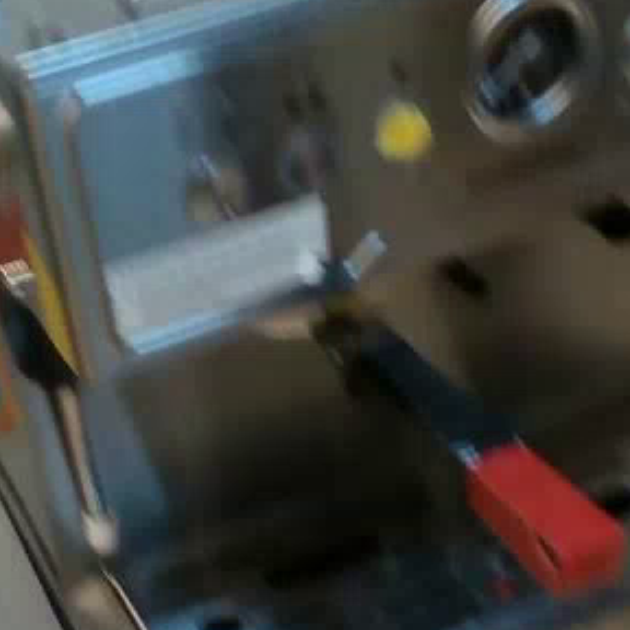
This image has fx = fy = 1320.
Nudge the red lever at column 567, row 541 a little rightward in the picture: are the yellow button at column 401, row 125 and the red lever then closer together or further apart?
Answer: further apart
If you faced the camera, which of your ears, left or right, would be nearer to the red lever?
Answer: left
If the gripper ignored the item closer to the image's top edge, which of the red lever or the yellow button at column 401, row 125 would it pick?
Answer: the red lever
